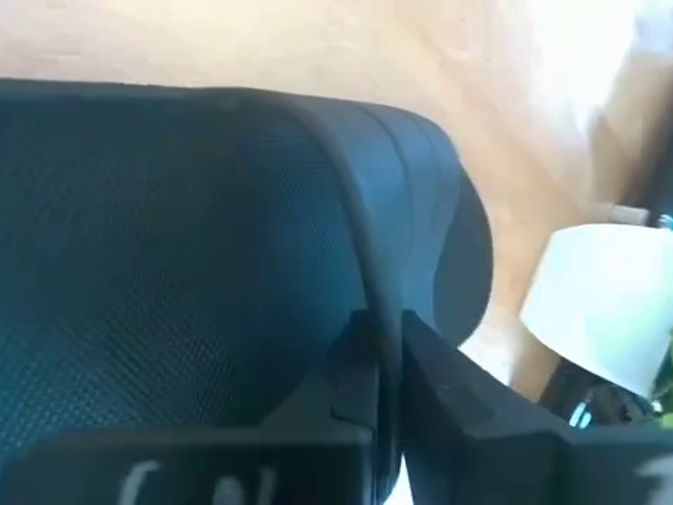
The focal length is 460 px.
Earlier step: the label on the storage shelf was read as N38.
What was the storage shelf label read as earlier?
N38
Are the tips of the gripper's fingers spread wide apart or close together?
Close together
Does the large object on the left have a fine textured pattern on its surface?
Yes, it does
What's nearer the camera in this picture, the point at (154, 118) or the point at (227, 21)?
point at (154, 118)
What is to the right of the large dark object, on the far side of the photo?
A white, roughly cylindrical object is to the right of the large dark object.
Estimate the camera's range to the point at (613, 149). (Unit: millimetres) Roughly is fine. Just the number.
248
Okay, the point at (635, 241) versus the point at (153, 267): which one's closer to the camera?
point at (153, 267)
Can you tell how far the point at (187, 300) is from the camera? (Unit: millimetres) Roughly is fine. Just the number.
106
